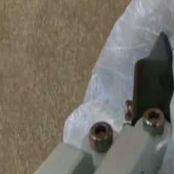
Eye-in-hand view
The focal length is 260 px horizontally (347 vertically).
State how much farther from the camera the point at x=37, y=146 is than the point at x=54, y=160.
Around 11.7 inches.
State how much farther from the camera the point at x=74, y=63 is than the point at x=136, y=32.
Around 10.2 inches.
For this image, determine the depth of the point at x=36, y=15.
Around 16.6 inches.
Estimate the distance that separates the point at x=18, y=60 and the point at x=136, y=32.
Around 11.4 inches.
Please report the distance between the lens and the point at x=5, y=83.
Around 15.8 inches.
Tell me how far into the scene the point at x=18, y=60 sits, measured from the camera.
Around 16.0 inches.
